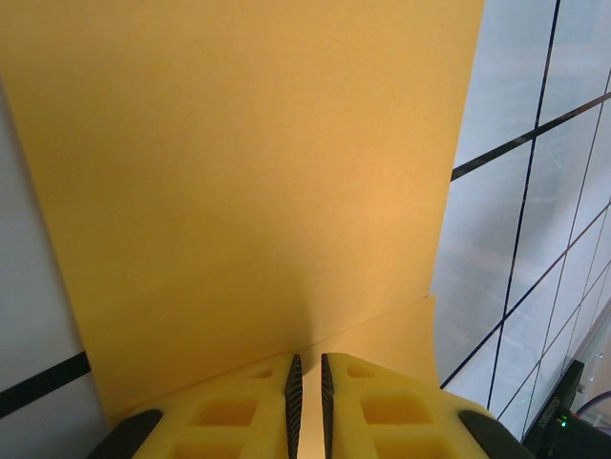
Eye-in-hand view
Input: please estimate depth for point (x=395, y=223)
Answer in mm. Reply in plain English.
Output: About 105 mm.
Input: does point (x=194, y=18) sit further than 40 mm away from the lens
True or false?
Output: true
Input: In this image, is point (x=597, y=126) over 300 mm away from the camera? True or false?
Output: false
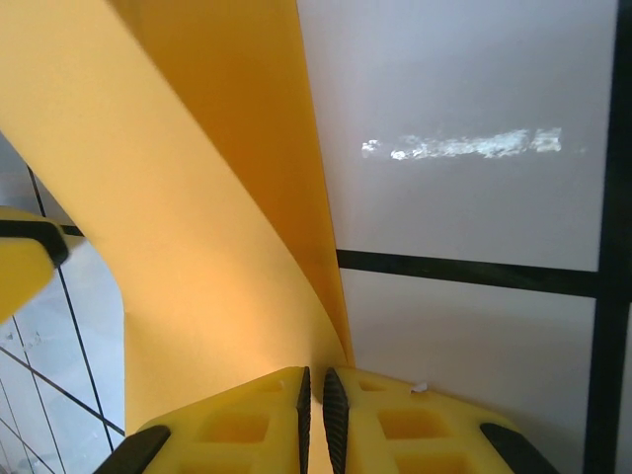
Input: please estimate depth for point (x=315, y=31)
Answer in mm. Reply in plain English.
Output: About 70 mm.
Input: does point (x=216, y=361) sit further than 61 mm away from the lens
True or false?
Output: true
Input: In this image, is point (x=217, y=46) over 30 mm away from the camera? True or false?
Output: true
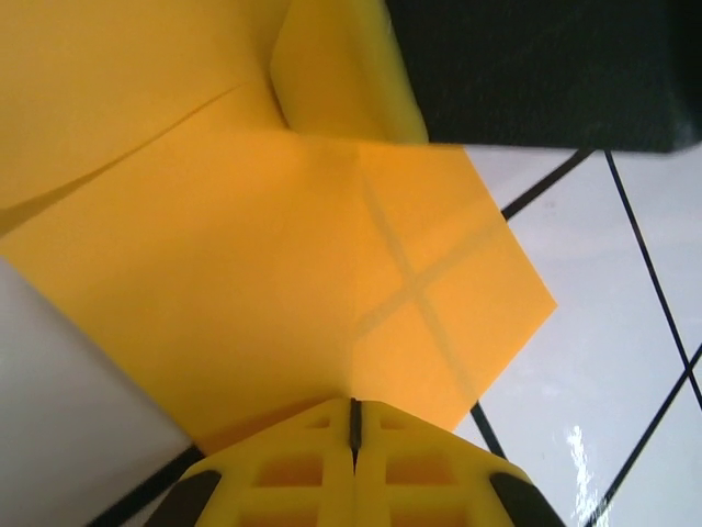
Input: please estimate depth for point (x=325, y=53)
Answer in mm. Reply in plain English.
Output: About 70 mm.
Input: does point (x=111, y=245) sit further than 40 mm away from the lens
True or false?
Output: true
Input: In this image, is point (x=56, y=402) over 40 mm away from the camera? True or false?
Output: true
